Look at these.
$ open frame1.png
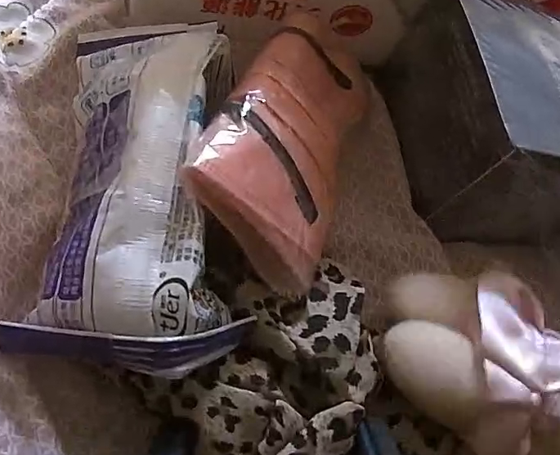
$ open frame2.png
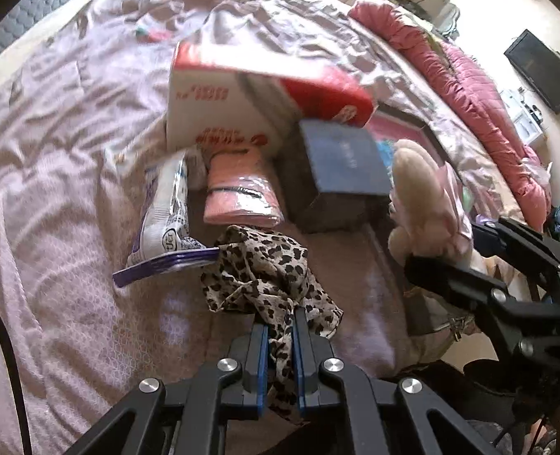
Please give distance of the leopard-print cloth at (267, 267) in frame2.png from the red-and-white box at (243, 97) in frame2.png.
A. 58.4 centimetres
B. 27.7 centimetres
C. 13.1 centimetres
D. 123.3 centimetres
C

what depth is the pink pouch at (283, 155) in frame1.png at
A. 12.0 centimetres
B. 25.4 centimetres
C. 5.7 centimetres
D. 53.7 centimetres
A

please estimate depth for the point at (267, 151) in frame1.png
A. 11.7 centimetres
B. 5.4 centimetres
A

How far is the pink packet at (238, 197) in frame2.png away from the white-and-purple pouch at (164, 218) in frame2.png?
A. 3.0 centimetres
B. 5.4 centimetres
B

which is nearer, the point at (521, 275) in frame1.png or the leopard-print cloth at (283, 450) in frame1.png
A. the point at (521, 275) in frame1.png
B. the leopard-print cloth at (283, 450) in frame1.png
B

